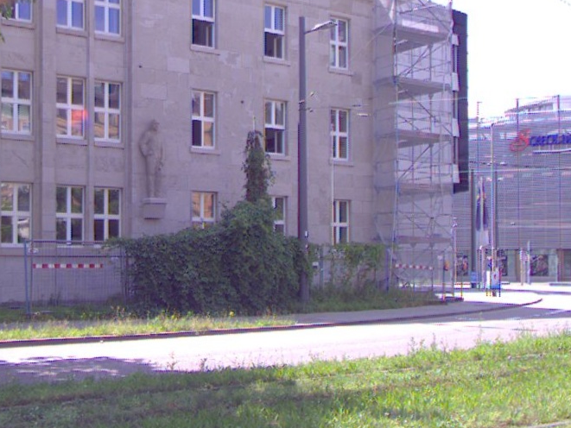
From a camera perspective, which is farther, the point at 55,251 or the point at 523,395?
the point at 55,251

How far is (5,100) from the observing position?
26414mm

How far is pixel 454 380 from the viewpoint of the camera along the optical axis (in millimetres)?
10081

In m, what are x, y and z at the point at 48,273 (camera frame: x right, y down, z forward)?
(-7.56, 1.81, 26.47)

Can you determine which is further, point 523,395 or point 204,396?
point 523,395

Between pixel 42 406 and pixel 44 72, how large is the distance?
20650mm

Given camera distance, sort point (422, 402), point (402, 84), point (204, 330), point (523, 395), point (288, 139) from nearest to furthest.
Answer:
point (422, 402)
point (523, 395)
point (204, 330)
point (288, 139)
point (402, 84)

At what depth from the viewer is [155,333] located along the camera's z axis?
17.9m

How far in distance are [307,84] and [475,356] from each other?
22042mm

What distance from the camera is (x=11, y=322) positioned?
19042 millimetres

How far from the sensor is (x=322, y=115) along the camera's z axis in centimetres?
3437

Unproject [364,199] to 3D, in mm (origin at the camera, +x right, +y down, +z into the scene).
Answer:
(3130, -535, 35642)

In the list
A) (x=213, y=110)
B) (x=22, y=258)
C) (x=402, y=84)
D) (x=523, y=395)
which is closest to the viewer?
(x=523, y=395)

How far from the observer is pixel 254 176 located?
27.7 metres

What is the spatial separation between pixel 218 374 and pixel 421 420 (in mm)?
3480

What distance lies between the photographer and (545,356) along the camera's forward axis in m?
13.5

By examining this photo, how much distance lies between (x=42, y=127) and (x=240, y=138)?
790cm

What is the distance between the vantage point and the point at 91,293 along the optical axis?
27.4 meters

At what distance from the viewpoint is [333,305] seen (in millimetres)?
27050

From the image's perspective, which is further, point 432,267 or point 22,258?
point 432,267

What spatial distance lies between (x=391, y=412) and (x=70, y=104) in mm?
22198

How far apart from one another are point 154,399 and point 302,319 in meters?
13.6

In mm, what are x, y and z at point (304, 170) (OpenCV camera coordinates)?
(651, -1617, 33585)
